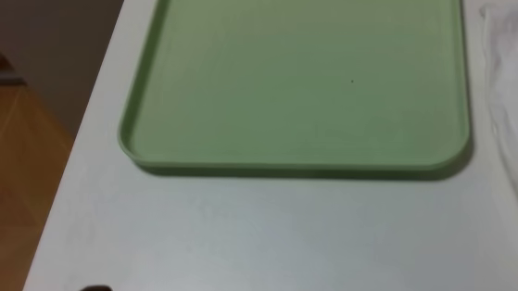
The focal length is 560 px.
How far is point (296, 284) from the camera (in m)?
0.354
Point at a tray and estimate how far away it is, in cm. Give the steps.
Location: (296, 60)
Edges: (139, 68), (465, 68)
Apparent size = 465 - 139 = 326 px
True size ≈ 25.4 cm
Depth = focal length * true size / apparent size = 560 * 25.4 / 326 = 43.6 cm
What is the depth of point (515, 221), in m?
0.359
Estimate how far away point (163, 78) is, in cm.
45.4
